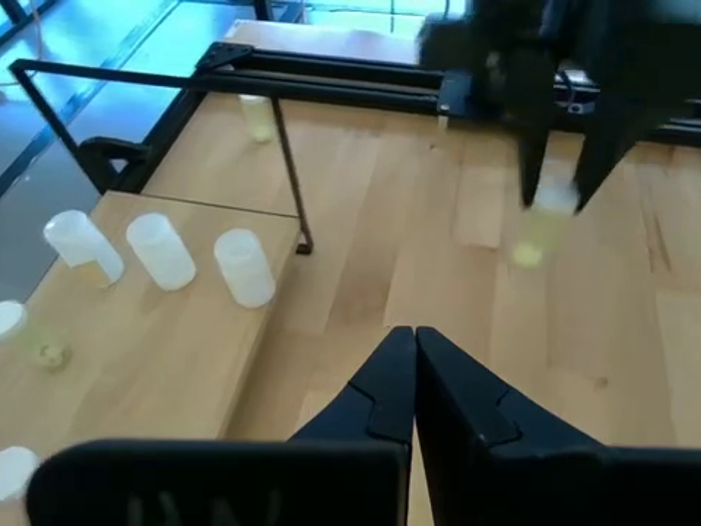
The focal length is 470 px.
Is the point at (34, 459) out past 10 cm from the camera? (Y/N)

Y.

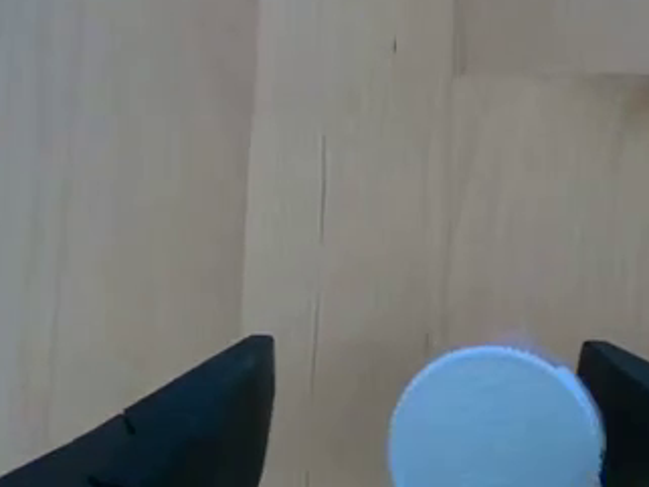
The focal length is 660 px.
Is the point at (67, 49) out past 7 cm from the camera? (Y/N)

Y.

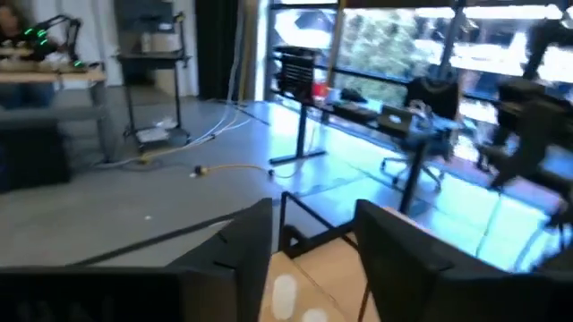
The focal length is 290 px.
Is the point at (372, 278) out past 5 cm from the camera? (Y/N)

Y.

